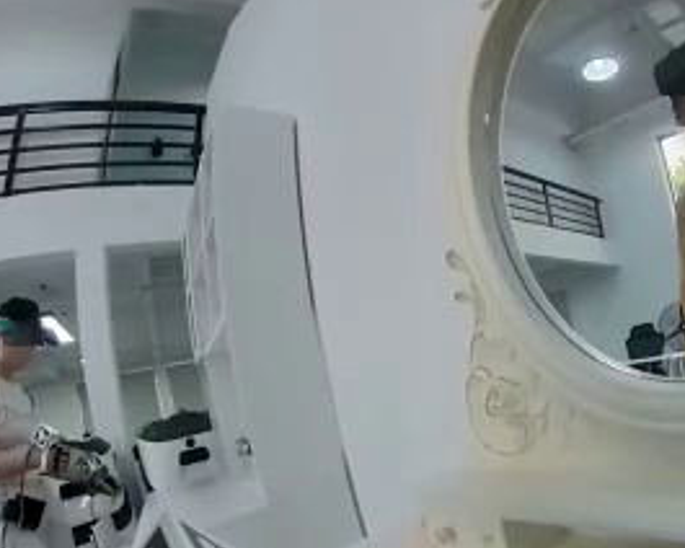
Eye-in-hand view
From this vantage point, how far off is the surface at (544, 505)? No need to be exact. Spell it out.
Twenty-nine centimetres
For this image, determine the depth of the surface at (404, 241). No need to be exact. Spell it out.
Seventy-two centimetres
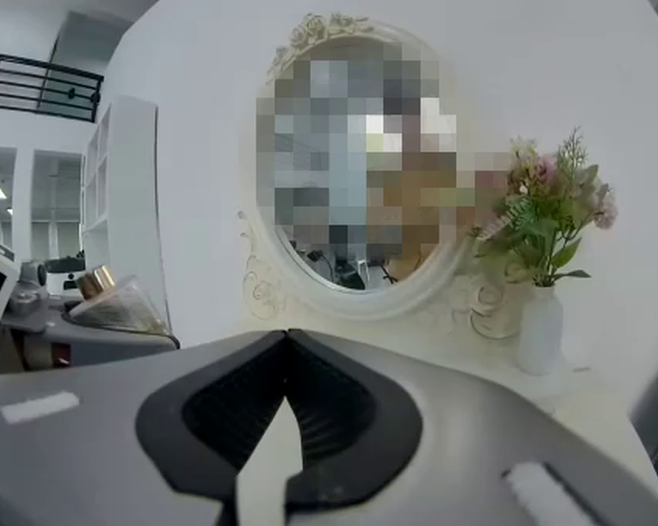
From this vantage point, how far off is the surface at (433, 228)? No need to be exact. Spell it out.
Forty-one centimetres
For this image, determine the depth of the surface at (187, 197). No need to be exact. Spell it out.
Seventy-six centimetres
